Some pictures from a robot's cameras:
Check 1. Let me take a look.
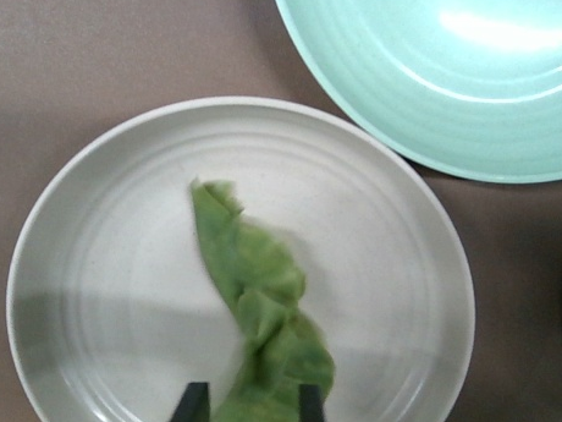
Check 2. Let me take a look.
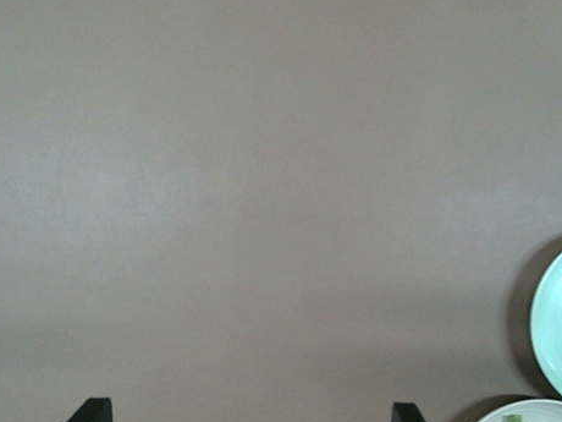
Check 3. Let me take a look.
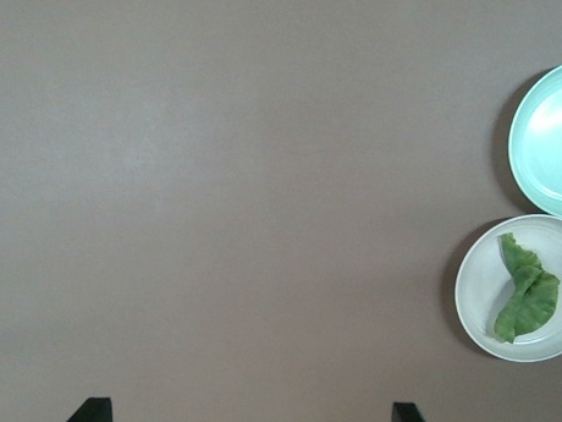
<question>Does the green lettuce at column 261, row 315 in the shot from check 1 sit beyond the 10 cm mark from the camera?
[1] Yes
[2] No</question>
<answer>[1] Yes</answer>
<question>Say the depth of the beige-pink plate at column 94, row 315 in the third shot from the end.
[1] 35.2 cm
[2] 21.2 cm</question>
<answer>[2] 21.2 cm</answer>
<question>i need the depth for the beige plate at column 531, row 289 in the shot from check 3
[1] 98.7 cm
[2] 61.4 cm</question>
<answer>[2] 61.4 cm</answer>
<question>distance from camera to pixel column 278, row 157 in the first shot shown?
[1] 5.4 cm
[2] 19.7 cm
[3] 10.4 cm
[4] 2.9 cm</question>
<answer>[2] 19.7 cm</answer>
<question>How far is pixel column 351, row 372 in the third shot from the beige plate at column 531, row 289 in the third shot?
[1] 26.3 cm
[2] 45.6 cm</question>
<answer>[1] 26.3 cm</answer>
